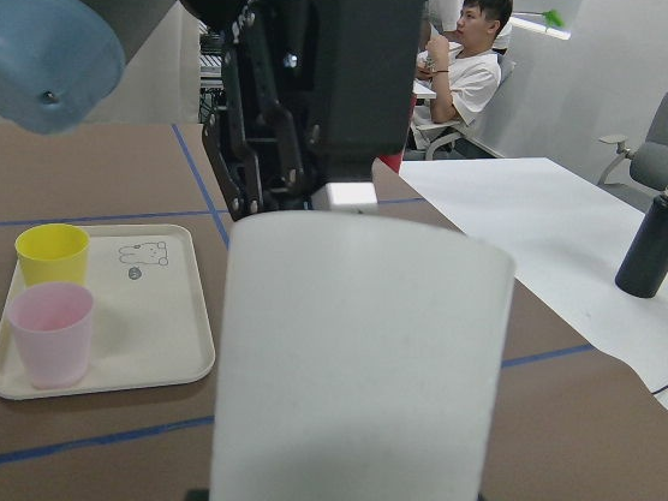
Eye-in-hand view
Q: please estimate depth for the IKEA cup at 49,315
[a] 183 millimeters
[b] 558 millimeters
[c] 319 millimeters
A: b
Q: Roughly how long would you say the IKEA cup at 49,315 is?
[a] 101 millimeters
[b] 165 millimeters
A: a
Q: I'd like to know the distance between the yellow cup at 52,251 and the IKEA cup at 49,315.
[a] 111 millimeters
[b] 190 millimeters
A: a
